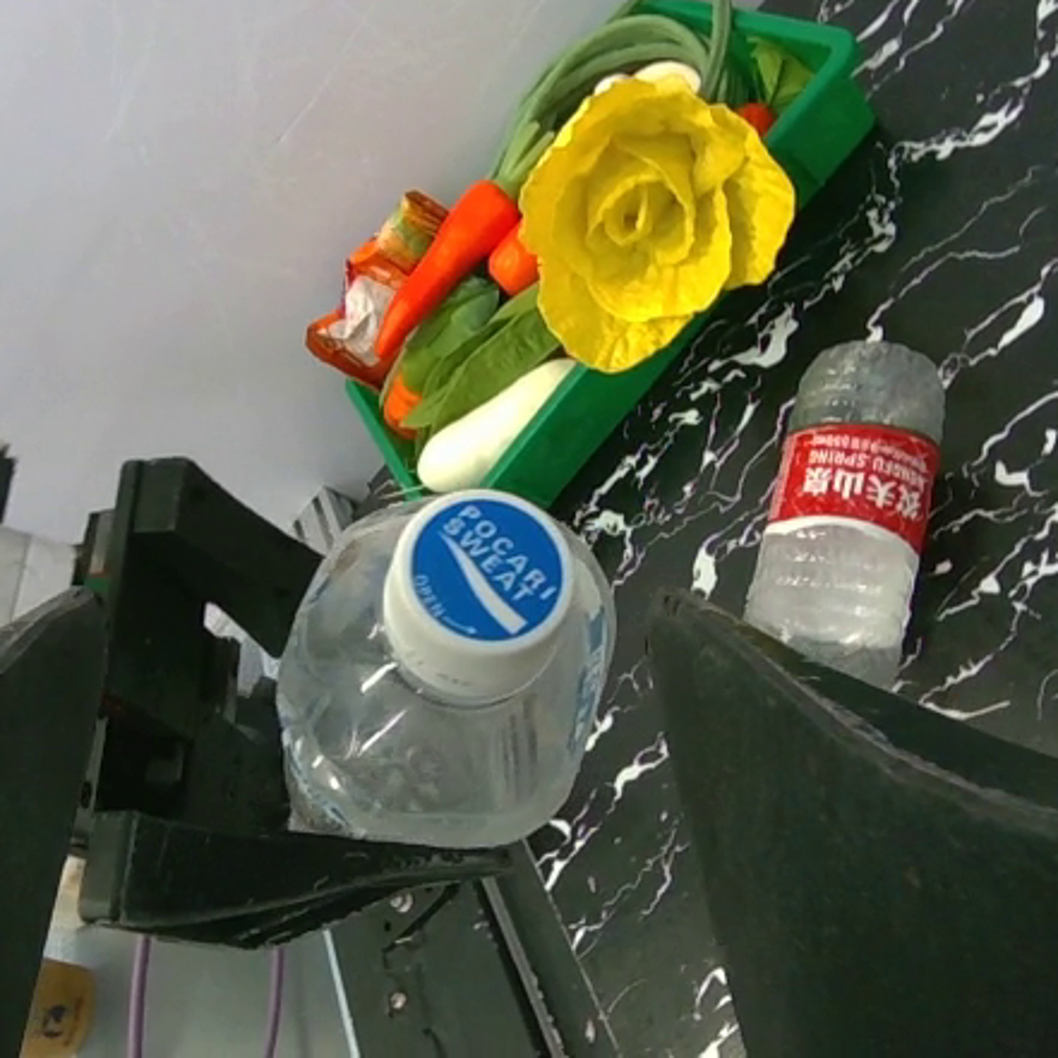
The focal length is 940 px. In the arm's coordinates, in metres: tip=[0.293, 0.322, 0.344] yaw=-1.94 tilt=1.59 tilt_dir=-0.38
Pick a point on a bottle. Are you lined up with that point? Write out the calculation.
Bottle: at (449, 644)
Spot straight below the gripper: (415, 631)
Offset right in the image ≈ 0.008 m
Offset up in the image ≈ -0.007 m
Image right, in the arm's axes = (cos(yaw), sin(yaw)) = (cos(-1.94), sin(-1.94)) = (-0.361, -0.933)
Image up, in the arm's axes = (-sin(yaw), cos(yaw)) = (0.933, -0.361)
Move = offset right * image right + offset up * image up = 0.008 * (-0.361, -0.933) + (-0.007) * (0.933, -0.361) = (-0.009, -0.005) m
New position = tip + move = (0.293, 0.322) + (-0.009, -0.005) = (0.284, 0.317) m
Length of the move = sqrt((-0.009)^2 + (-0.005)^2) = 0.010 m
Lined up (within 0.02 m)? 0.010 < 0.02, so yes
